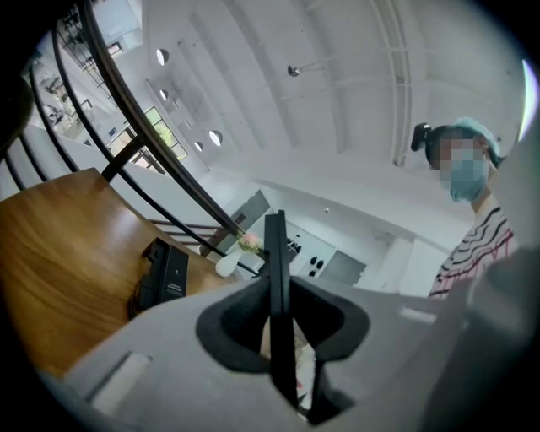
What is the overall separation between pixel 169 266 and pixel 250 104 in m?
5.166

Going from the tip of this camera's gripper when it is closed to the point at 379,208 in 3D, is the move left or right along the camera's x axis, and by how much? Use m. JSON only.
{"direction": "right", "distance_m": 1.608}

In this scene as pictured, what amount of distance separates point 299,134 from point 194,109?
190.76 inches

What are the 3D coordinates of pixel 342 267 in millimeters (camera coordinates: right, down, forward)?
(2229, 1683, 3686)

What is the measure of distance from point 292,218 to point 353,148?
313.0 cm

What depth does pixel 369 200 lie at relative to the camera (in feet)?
5.896

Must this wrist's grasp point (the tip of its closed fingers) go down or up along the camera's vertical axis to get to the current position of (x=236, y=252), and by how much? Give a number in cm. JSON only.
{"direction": "down", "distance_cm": 22.2}

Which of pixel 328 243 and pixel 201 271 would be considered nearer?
pixel 201 271

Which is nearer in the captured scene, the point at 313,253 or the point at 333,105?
the point at 333,105

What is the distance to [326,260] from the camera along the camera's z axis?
156.24 inches

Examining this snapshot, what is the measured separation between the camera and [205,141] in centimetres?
534.4

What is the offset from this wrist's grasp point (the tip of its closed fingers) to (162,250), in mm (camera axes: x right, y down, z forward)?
(-416, 74, 259)

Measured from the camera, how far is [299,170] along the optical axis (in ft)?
10.009

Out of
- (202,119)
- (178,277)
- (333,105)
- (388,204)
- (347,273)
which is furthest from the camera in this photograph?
(202,119)

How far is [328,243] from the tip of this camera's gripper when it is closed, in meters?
4.500

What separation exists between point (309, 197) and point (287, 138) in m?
2.647

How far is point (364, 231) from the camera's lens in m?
3.822

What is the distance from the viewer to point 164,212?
644mm

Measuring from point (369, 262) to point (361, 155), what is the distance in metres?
3.175

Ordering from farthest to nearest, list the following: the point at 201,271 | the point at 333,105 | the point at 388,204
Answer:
the point at 333,105 → the point at 388,204 → the point at 201,271

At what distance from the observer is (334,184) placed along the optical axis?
231.5 cm

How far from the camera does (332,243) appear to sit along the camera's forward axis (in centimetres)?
406.0

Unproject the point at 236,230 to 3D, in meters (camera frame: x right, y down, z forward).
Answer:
(-0.304, 0.125, 1.004)

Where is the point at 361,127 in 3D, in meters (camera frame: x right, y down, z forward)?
(2.042, -2.054, 2.290)

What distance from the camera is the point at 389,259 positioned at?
2705 mm

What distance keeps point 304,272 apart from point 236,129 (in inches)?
241.24

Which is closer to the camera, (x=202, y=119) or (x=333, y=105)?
(x=333, y=105)
